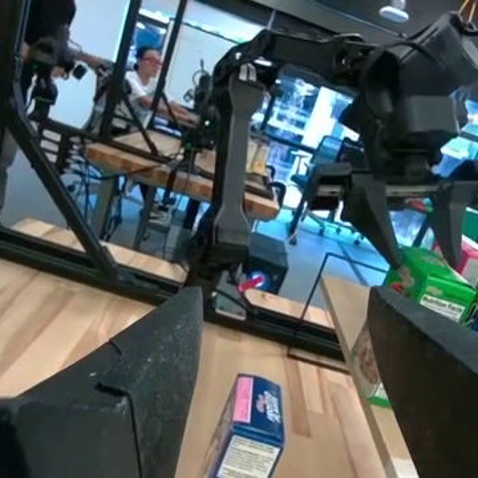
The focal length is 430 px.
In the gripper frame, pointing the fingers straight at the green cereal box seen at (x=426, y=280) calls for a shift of 4.8 in to the right and 3.7 in down.
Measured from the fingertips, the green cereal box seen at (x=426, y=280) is 10.0 in away.
